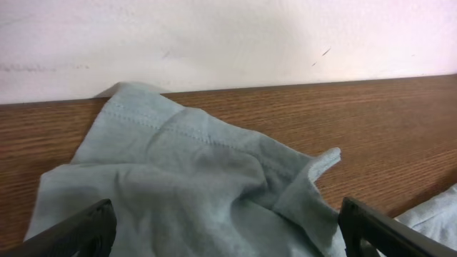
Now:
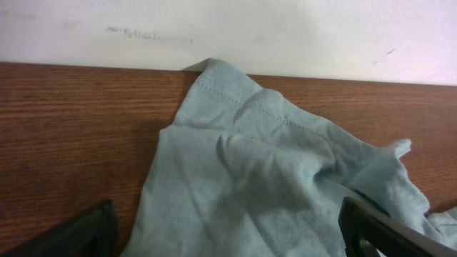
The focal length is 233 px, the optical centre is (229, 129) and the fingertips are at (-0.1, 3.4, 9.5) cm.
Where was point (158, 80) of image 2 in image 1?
[60, 112]
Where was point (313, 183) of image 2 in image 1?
[230, 211]
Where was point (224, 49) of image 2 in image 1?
[137, 69]
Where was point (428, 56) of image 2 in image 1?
[368, 53]
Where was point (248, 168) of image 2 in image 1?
[147, 205]
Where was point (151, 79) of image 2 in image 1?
[51, 113]
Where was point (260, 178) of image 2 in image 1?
[162, 214]
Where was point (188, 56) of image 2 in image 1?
[92, 83]
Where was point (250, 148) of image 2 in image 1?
[148, 182]
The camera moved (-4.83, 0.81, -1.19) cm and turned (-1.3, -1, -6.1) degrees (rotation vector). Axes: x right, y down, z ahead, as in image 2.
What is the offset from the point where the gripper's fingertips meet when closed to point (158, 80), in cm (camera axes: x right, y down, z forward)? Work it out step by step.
Match in image 1: (60, 112)
Lens distortion: small
With the camera's turn undone = (60, 112) rotated by (1.3, 1, 6.1) degrees = (69, 89)
Shift in x = 69 − 158 = -89 px
Pixels from centre = 69 − 229 = -160 px
Depth = (focal length × move right − pixels from centre × move ahead) / shift = (233 × (-4.83) − (-160) × (-1.19)) / (-89) = (-1125.39 − 190.4) / (-89) = -1315.79 / (-89) = 14.8 cm
Right of the camera = (x − centre x) × depth / focal length = (158 − 229) × 14.8 / 233 = -4.5 cm
Down from the camera = (y − centre y) × depth / focal length = (80 − 129) × 14.8 / 233 = -3.1 cm
Offset = (right, down, depth) − fingertips = (-4.5, -3.1, 14.8) − (-0.1, 3.4, 9.5) = (-4.4, -6.5, 5.3) cm
Between the fingers? no
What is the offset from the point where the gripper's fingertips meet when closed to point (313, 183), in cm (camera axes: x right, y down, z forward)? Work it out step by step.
Match in image 1: (230, 211)
Lens distortion: small
With the camera's turn undone = (230, 211) rotated by (1.3, 1, 6.1) degrees = (226, 205)
Shift in x = 226 − 313 = -87 px
Pixels from centre = 226 − 229 = -3 px
Depth = (focal length × move right − pixels from centre × move ahead) / shift = (233 × (-4.83) − (-3) × (-1.19)) / (-87) = (-1125.39 − 3.57) / (-87) = -1128.96 / (-87) = 13.0 cm
Right of the camera = (x − centre x) × depth / focal length = (313 − 229) × 13.0 / 233 = 4.7 cm
Down from the camera = (y − centre y) × depth / focal length = (183 − 129) × 13.0 / 233 = 3.0 cm
Offset = (right, down, depth) − fingertips = (4.7, 3.0, 13.0) − (-0.1, 3.4, 9.5) = (4.8, -0.4, 3.5) cm
Between the fingers? no
